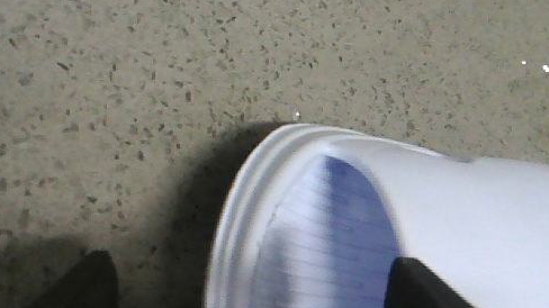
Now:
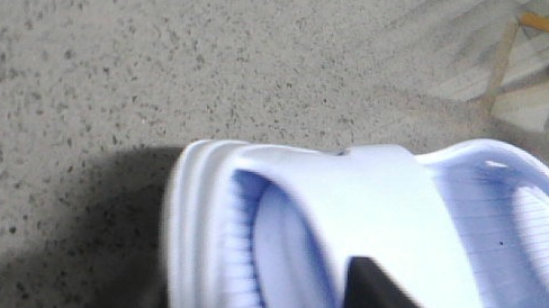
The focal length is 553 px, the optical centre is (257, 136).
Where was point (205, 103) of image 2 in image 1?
hidden
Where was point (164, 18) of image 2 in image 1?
[383, 77]
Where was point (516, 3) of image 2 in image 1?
out of view
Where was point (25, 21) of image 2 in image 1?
[264, 79]
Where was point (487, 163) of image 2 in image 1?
out of view
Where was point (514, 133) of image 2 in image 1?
out of view
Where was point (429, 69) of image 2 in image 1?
out of view
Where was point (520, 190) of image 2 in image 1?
out of view
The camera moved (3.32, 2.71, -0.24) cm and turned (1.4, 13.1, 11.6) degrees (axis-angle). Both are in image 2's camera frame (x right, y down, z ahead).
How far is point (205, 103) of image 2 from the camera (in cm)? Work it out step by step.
In image 1: hidden, so can't triangulate
Estimated depth ≈ 23.4 cm
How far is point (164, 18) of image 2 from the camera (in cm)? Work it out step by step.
In image 1: (383, 77)
Lens distortion: small
Without the rotation = (383, 77) rotated by (-1.4, -13.1, -11.6) degrees = (243, 81)
Shift in x = 243 − 164 = 79 px
Pixels from centre = 243 − 257 = -14 px
Depth = (focal length × move right − pixels from centre × move ahead) / shift = (553 × 3.32 − (-14) × (-0.24)) / 79 = (1835.96 − 3.36) / 79 = 1832.6 / 79 = 23.2 cm
